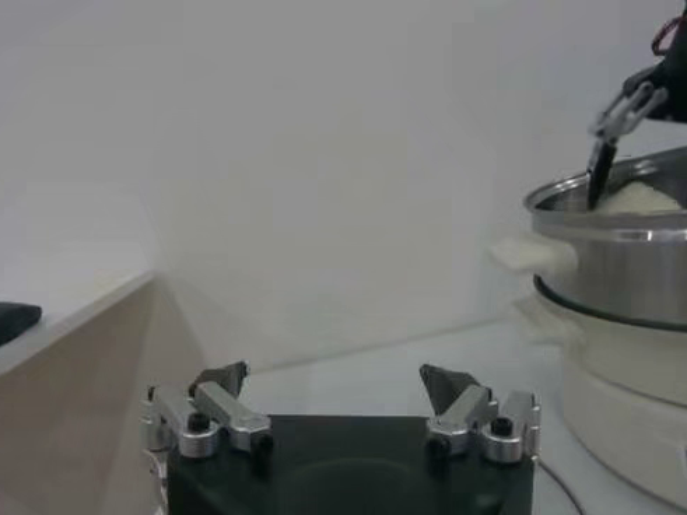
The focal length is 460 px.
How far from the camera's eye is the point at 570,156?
0.645m

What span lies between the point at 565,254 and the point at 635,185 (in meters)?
0.181

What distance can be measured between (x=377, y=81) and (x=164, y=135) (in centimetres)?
31.4

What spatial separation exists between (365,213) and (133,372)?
0.475 meters

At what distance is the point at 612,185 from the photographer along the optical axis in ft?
1.522

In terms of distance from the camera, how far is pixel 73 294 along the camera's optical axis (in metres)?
0.630

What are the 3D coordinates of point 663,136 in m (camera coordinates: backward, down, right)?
(-0.634, -0.162, 0.428)

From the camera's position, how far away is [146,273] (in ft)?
2.264

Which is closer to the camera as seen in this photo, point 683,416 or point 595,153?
point 683,416

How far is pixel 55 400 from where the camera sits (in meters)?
0.781

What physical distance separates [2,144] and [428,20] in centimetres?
65.1

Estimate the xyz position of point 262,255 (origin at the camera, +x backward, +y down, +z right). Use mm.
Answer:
(-697, -3, -124)

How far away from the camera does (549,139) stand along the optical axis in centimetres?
63.9

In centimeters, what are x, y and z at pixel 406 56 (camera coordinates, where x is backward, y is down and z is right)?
(-62.0, -26.8, 8.3)

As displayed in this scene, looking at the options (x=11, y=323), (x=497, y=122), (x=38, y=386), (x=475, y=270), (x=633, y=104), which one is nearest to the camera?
(x=633, y=104)

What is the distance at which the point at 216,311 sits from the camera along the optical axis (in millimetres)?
724

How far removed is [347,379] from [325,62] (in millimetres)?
436

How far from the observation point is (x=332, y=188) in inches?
26.26

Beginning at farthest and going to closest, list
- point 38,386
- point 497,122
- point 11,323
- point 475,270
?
1. point 38,386
2. point 475,270
3. point 497,122
4. point 11,323

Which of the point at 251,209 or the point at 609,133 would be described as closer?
the point at 609,133

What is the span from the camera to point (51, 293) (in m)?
0.691

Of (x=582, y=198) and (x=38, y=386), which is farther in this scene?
(x=38, y=386)

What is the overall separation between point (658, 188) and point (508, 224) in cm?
22.0
